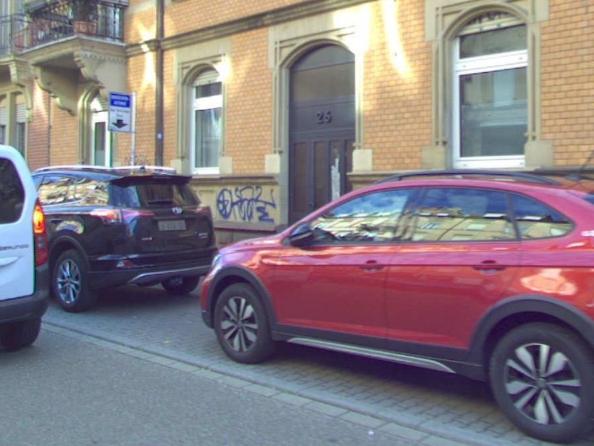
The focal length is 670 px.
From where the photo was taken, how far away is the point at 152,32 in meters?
12.8

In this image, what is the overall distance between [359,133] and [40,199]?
4978mm

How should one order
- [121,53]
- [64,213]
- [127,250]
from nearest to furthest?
1. [64,213]
2. [127,250]
3. [121,53]

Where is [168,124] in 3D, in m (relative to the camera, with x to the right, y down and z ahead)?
(-2.46, -1.84, 12.69)

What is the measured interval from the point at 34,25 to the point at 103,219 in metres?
11.0

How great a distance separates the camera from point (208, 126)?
1296 cm

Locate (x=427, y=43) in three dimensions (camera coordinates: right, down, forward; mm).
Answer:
(1736, -2320, 8692)

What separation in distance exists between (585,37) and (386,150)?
117 inches

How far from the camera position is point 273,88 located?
10.7 meters

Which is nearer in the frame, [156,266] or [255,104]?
[156,266]

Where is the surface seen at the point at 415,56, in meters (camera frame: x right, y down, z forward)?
(1.60, -2.19, 8.85)

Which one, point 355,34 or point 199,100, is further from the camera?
point 199,100

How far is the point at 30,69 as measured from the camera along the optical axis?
46.5 ft

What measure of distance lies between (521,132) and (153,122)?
7.39m

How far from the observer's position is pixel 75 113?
48.7 feet

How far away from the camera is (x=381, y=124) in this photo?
9.26 meters

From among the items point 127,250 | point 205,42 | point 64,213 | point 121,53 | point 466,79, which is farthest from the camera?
point 121,53

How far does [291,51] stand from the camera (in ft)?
34.2

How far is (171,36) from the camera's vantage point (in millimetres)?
12590

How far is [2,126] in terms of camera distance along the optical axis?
18.1m

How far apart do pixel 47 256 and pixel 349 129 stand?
524 cm

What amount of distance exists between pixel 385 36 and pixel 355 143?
1.53 metres

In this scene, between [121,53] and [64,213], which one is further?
[121,53]
